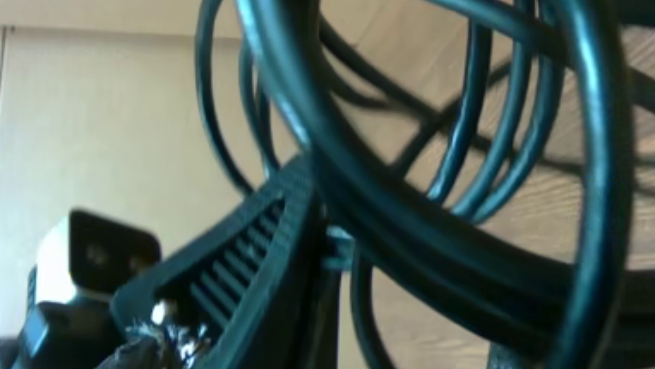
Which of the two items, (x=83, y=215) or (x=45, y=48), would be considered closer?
(x=83, y=215)

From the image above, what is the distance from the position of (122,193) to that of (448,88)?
2.014ft

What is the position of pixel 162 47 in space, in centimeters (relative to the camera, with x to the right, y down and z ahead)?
(-31.5, -26.3, 105.8)

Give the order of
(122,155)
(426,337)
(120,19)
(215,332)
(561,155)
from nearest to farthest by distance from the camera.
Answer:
1. (215,332)
2. (561,155)
3. (426,337)
4. (120,19)
5. (122,155)

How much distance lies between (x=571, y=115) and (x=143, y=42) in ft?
2.752

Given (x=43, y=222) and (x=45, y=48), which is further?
(x=45, y=48)

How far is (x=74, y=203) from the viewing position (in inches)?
38.99

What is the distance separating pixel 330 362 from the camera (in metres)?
0.164

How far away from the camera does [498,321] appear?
82mm

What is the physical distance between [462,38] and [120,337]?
0.580 m

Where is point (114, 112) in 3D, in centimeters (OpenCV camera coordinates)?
(-39.3, -13.4, 103.1)

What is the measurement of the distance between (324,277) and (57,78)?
1038mm

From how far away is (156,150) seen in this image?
3.353 feet

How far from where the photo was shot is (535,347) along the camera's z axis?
81mm

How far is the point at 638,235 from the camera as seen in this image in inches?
16.11

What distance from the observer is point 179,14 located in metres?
0.937

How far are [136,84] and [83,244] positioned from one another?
898 millimetres

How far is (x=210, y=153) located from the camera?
1.031 m

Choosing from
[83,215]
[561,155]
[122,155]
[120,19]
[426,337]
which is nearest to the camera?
[83,215]

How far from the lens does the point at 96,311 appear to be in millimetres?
172

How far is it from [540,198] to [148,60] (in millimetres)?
797

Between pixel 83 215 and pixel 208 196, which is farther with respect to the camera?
pixel 208 196

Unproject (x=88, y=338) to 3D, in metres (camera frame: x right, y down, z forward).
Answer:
(-0.067, 0.043, 0.159)
